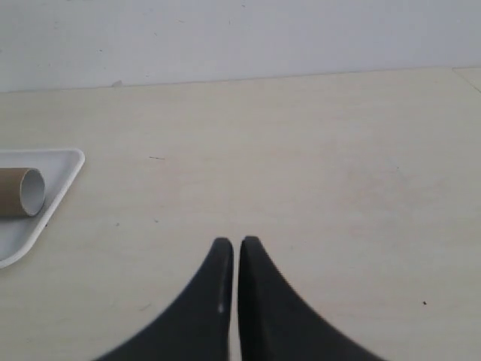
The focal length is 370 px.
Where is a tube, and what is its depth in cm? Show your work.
Position in the image: (19, 192)
Opposite edges: (22, 168), (22, 216)
Apparent size = 216 - 168 = 48 px
Actual size ≈ 5.2 cm
Distance from the camera = focal length * actual size / apparent size = 370 * 5.2 / 48 = 40.1 cm
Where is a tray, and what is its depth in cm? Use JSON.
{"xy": [52, 192], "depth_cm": 43.7}
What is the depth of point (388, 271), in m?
0.319
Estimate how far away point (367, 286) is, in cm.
30.7
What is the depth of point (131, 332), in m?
0.288
